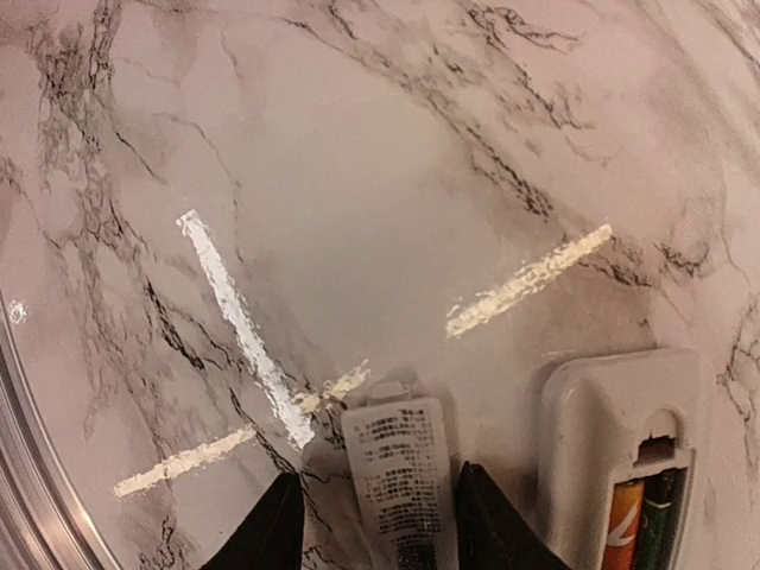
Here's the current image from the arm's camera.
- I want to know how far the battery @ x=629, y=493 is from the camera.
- Estimated at 72 mm.
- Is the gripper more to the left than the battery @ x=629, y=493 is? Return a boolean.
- true
